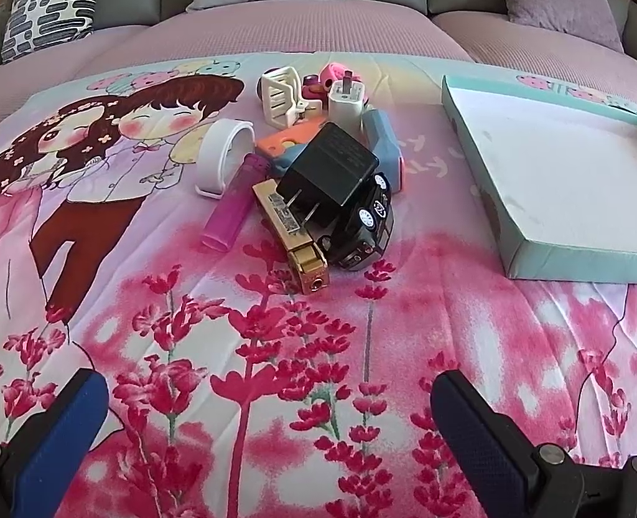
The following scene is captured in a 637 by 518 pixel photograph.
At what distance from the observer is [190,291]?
0.197 metres

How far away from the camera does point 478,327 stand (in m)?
0.178

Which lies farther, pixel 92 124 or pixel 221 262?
pixel 92 124

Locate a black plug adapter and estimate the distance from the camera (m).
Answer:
[328, 169], 0.211 m

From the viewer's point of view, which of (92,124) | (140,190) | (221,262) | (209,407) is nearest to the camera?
(209,407)

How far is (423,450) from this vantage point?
13.6 centimetres

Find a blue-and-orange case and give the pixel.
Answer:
(384, 142)

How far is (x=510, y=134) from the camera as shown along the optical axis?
31.2cm

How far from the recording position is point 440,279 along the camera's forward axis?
0.665 ft

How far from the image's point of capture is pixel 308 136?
27.9 cm

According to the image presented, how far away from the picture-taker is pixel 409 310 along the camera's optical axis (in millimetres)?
188

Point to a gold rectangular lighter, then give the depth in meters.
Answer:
(293, 240), 0.203 meters

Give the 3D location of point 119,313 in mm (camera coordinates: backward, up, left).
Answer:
(-187, -30, 108)

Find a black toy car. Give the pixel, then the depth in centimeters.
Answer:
[362, 226], 18.9 centimeters

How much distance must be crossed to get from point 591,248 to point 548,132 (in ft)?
0.653

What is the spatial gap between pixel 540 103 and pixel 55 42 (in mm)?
1194

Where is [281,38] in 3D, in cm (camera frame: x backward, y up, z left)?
(-55.0, 36.0, 5.0)

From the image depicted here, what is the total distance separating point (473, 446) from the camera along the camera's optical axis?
0.084 meters

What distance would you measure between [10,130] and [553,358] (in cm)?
60.2

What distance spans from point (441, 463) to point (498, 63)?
0.646 m

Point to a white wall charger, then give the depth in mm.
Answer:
[344, 106], 283 mm

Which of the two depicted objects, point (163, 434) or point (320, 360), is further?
point (320, 360)

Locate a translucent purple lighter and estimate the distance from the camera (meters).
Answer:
[232, 202], 0.237 meters
